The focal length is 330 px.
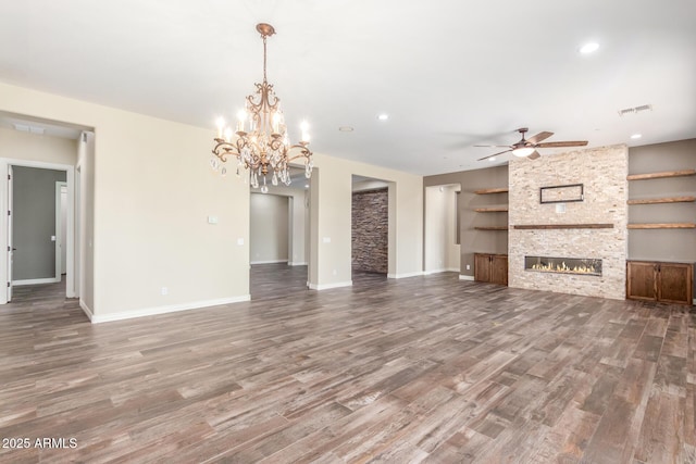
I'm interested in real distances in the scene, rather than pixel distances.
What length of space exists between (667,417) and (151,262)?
231 inches

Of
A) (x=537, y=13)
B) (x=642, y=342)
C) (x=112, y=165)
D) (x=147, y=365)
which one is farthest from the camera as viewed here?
(x=112, y=165)

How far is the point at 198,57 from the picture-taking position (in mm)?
3236

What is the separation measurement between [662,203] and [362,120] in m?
6.04

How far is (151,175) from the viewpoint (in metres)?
4.92

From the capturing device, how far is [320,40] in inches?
116

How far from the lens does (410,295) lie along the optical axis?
659 centimetres

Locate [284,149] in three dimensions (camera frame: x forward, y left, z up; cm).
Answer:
(336, 65, 85)

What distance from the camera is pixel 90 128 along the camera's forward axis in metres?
4.52

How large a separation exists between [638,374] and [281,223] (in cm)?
1163

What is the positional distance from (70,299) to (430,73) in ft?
23.2

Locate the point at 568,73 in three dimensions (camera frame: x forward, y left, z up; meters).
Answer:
(3.53, -2.38, 1.71)

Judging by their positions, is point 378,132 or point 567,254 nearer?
point 378,132

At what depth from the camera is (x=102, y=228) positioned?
14.9 ft

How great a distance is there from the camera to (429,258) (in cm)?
1020

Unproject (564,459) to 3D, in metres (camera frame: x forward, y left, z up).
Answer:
(1.82, -1.21, -1.26)

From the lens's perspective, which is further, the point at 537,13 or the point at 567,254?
the point at 567,254

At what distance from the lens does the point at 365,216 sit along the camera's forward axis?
11023mm

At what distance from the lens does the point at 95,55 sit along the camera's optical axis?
3.24 meters

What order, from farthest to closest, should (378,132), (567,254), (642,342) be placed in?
(567,254) → (378,132) → (642,342)

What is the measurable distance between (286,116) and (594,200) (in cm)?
625

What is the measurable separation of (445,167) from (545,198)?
248cm

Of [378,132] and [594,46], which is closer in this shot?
[594,46]
